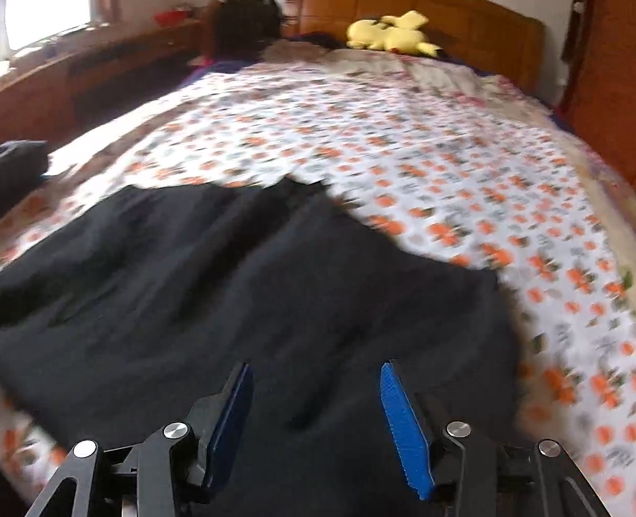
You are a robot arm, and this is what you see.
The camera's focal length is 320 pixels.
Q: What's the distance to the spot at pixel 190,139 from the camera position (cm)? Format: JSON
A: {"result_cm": 54.0}
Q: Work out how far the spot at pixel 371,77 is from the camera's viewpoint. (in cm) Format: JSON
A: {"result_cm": 105.1}
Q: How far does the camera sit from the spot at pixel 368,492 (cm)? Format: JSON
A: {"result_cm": 13.5}
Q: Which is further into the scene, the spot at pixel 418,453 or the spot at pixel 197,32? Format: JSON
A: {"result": "spot at pixel 197,32"}
